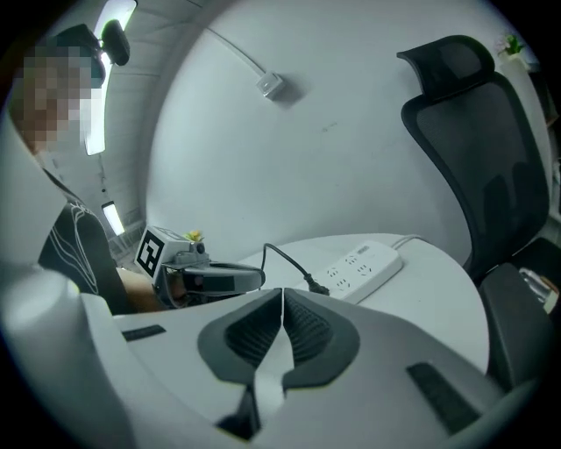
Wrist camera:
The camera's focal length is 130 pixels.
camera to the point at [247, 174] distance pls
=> 606 millimetres, roughly.
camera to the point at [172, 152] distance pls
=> 814 millimetres, roughly.
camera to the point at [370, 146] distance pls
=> 351 millimetres, roughly.
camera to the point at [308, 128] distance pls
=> 409 millimetres, roughly.
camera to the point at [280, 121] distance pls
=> 436 millimetres, roughly.
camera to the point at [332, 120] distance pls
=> 365 millimetres, roughly.
